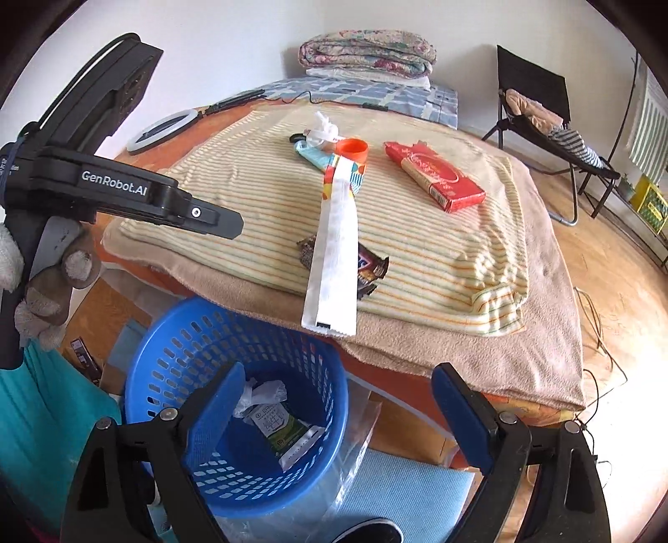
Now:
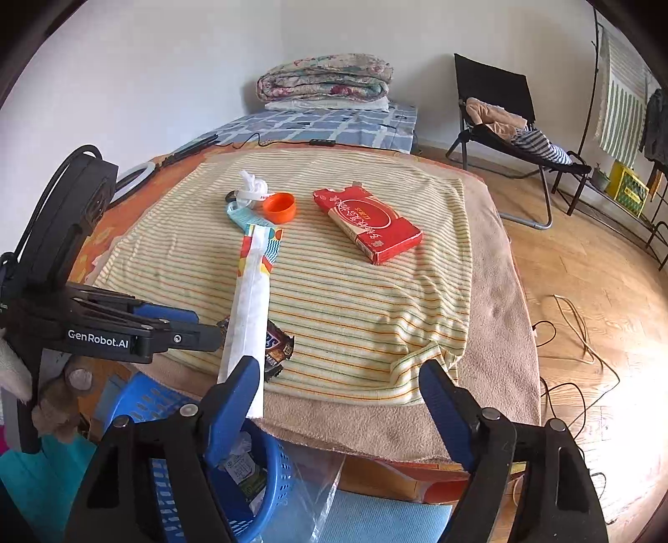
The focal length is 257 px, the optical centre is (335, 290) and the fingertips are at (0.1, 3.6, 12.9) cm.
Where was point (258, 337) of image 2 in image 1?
[351, 255]
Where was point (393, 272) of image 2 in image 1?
[463, 221]
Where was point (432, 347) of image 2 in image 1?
[505, 286]
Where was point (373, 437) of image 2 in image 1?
[458, 363]
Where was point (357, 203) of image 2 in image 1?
[426, 158]
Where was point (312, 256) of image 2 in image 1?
[389, 196]
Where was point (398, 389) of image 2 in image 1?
[482, 316]
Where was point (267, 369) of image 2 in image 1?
[359, 287]
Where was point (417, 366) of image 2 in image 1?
[493, 301]
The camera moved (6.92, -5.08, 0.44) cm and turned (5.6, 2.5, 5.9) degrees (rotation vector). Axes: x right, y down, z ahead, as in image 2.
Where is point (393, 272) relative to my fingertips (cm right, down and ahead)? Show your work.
Same point in image 1: (463, 221)
Lens distortion: too large to triangulate
Depth by eye ≈ 28.6 cm
Right of the camera = (x - centre x) * depth / focal length = (393 - 335) * 28.6 / 257 = 6.5 cm
Down from the camera = (y - centre y) * depth / focal length = (272 - 290) * 28.6 / 257 = -2.0 cm
From the fingertips = (right, down, depth) - fingertips = (6.5, -2.0, 28.6) - (0.1, 3.6, 12.9) = (6.4, -5.6, 15.7) cm
Would closing now pinch that exact spot? no
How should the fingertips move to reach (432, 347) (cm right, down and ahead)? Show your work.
Same point in image 1: (505, 286)
Lens distortion: too large to triangulate
Depth by eye ≈ 21.6 cm
Right of the camera ≈ 8.7 cm
Down from the camera ≈ 5.2 cm
From the fingertips = (right, down, depth) - fingertips = (8.7, 5.2, 21.6) - (0.1, 3.6, 12.9) = (8.6, 1.6, 8.7) cm
Would closing now pinch that exact spot? no
